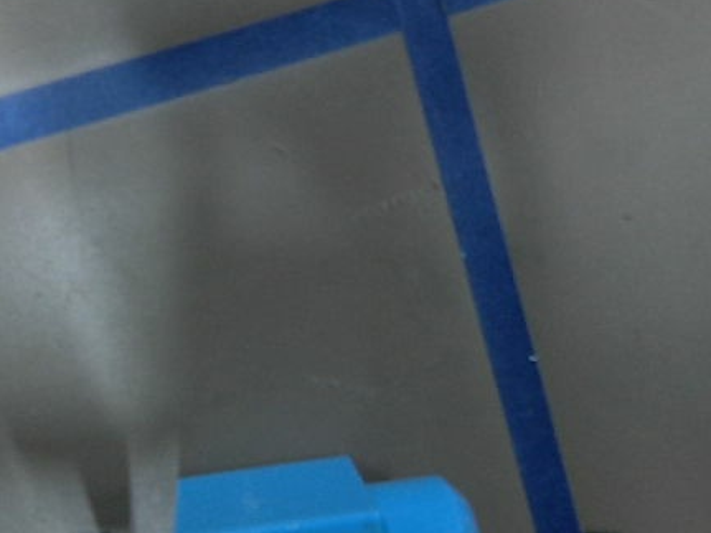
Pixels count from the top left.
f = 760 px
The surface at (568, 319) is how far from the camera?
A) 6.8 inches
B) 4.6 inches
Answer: A)
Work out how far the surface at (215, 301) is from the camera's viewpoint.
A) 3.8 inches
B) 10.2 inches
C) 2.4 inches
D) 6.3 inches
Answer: D)
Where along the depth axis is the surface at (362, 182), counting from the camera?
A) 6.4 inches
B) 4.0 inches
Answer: A)
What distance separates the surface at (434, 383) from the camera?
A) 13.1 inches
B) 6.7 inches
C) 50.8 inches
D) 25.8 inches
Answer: B)
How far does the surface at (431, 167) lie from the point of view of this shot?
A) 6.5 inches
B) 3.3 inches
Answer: A)
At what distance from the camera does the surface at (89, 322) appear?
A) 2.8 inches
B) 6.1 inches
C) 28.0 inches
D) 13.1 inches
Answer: B)
